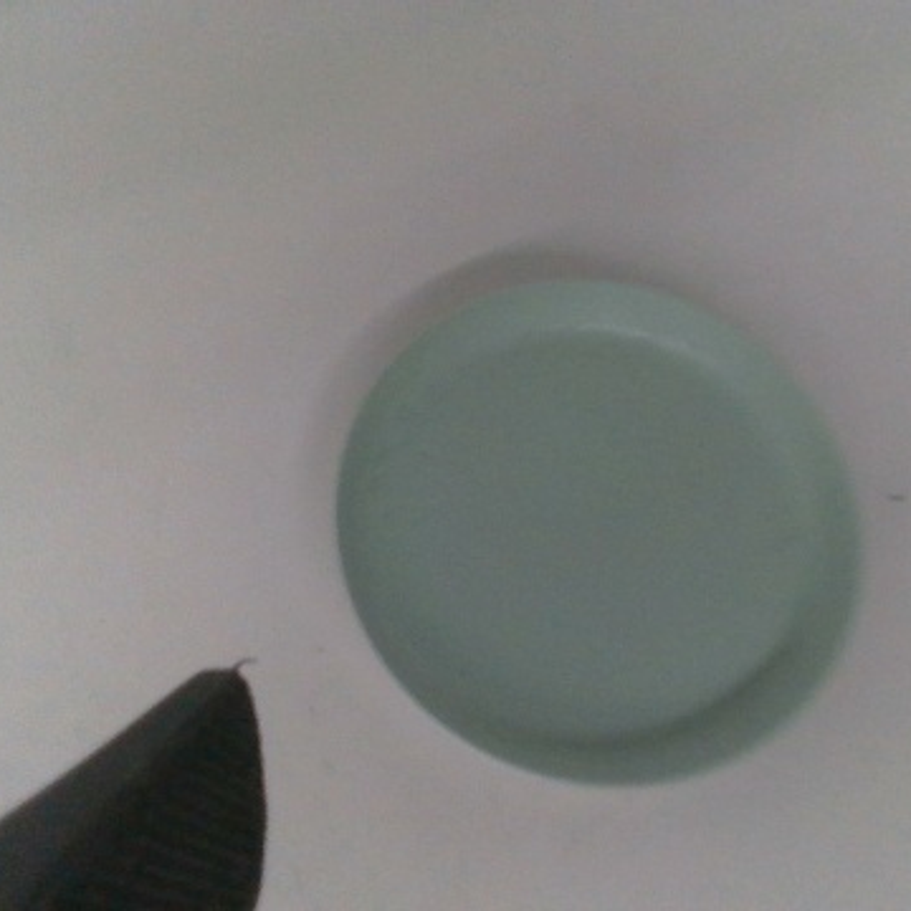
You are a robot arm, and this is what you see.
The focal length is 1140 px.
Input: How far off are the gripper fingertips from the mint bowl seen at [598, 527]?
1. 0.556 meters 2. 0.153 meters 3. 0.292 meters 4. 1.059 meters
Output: 3. 0.292 meters
